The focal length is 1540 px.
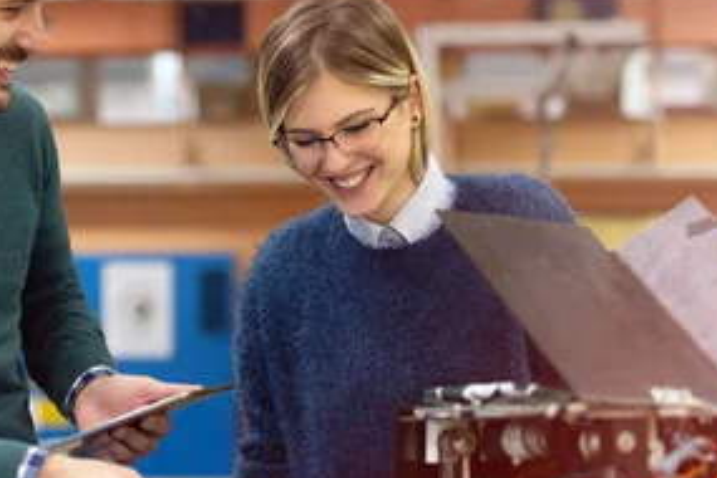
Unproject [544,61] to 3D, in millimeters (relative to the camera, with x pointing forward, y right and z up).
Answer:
(6120, 723, 690)

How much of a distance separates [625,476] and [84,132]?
5.81 m

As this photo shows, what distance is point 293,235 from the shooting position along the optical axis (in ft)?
5.80

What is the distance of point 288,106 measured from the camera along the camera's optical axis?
5.19 ft

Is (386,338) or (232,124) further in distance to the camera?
(232,124)

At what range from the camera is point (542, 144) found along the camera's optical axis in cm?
612

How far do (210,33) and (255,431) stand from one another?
4786mm

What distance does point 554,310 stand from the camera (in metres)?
1.17

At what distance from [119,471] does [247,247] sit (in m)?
5.57

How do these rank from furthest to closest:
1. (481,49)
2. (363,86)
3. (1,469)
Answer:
(481,49), (363,86), (1,469)

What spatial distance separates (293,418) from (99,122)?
17.0 ft

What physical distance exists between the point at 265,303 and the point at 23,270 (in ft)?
0.92

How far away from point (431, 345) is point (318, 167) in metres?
0.23

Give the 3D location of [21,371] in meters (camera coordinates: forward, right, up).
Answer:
(1.77, -0.39, -0.15)

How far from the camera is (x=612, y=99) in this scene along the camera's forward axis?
6.39m

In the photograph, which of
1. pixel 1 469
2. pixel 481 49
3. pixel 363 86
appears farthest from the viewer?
pixel 481 49

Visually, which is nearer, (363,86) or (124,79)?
(363,86)

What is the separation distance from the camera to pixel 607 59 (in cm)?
621

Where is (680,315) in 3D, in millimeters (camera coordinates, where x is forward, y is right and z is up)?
(1225, 251, -60)

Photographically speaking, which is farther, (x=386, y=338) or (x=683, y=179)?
(x=683, y=179)

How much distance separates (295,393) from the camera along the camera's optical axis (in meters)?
1.71

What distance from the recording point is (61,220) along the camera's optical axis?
187 cm

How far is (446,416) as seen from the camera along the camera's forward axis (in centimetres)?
126
